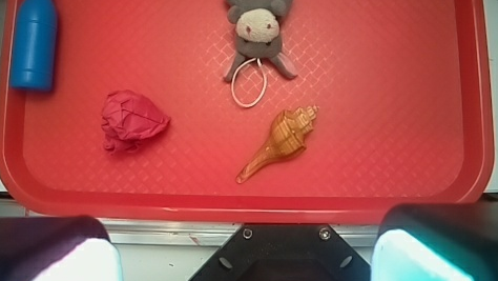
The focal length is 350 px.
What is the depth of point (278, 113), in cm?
29.1
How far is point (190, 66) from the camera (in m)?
0.297
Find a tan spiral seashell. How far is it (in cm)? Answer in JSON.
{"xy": [281, 141], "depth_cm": 26.5}
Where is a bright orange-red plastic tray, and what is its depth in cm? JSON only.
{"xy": [461, 64], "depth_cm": 29.2}
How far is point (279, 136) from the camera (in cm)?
26.5
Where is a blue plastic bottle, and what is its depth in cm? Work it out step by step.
Location: (34, 45)
Endpoints: (15, 25), (57, 29)
Size in pixels = sqrt((57 - 15)^2 + (29 - 25)^2) = 42 px
Physical size: about 3.4 cm
Distance from the camera = focal length * physical size / size in pixels = 350 * 3.4 / 42 = 28.3 cm
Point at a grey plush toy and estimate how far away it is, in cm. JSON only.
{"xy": [257, 28], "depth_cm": 26.5}
